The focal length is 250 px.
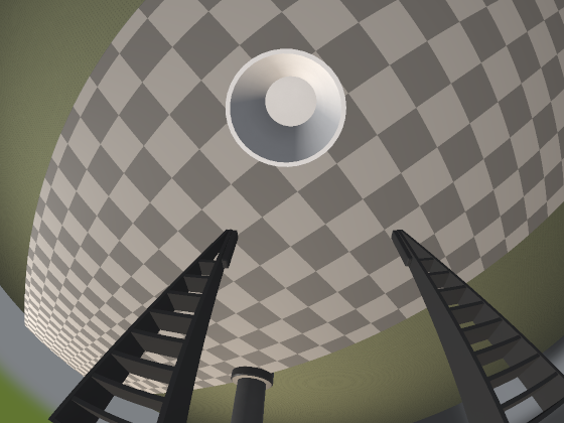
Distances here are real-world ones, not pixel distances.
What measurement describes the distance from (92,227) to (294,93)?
13.41 inches

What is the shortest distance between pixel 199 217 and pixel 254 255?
7.9 centimetres

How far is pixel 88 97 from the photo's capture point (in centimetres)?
22.1

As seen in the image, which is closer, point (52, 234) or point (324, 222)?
point (324, 222)

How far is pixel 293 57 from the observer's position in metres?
0.138

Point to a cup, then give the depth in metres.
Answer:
(285,108), 0.216 metres

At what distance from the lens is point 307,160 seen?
6.29 inches

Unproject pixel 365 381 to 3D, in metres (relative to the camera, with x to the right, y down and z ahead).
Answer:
(0.651, 1.415, 1.697)

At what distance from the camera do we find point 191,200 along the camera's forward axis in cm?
27.4

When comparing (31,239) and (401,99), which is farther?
(31,239)

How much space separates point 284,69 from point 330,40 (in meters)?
0.060

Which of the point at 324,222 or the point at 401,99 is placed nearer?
the point at 401,99

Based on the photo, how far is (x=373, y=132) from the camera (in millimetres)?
223

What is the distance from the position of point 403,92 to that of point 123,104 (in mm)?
291

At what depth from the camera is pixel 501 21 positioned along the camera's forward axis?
142 millimetres

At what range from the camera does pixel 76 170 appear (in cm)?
26.8

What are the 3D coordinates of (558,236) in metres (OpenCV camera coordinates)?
(1.801, 0.199, 0.942)

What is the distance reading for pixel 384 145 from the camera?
0.228 meters
